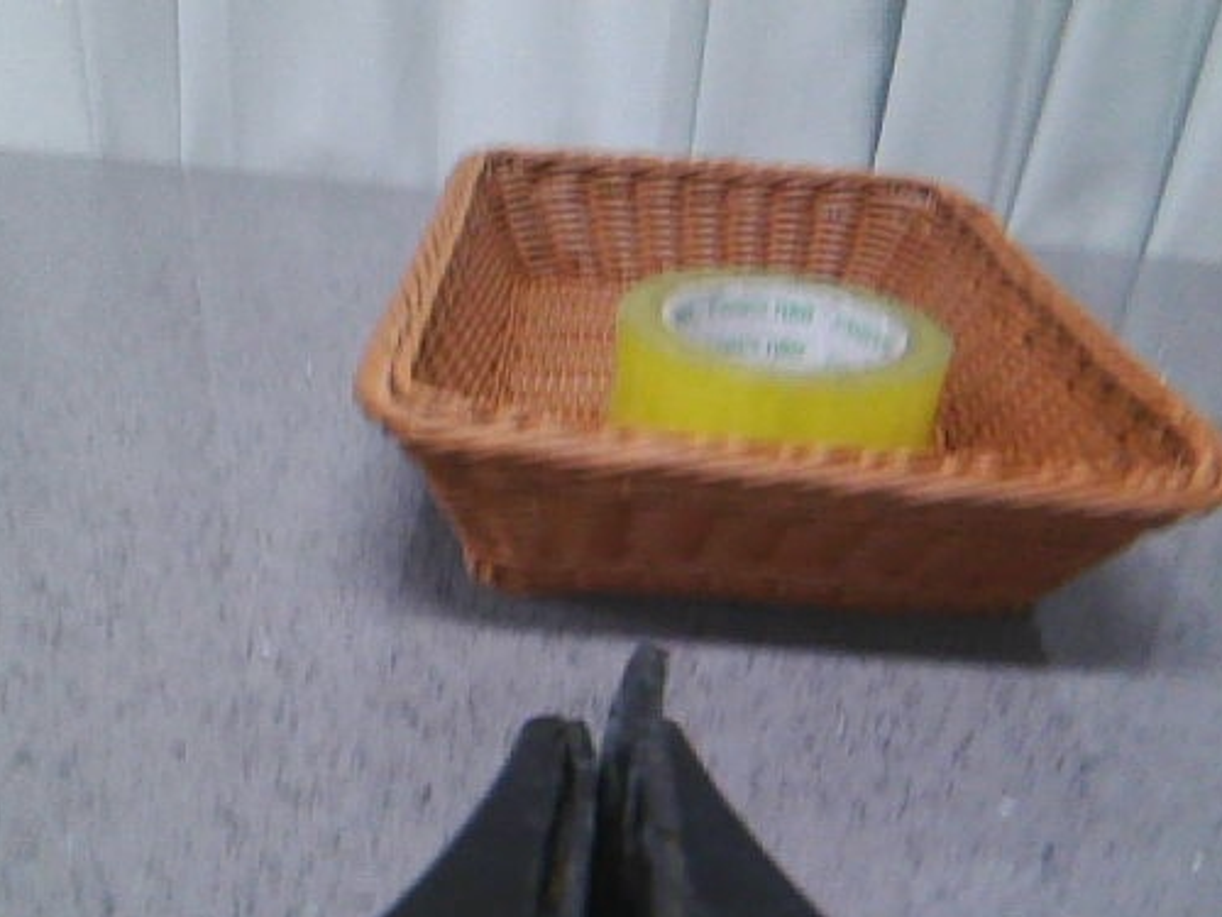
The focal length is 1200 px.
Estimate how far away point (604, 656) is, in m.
0.328
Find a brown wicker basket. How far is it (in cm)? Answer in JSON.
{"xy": [722, 531], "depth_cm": 32.0}
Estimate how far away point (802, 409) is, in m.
0.349
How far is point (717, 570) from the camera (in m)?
0.338
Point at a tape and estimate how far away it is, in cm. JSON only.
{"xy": [727, 328], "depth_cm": 43.0}
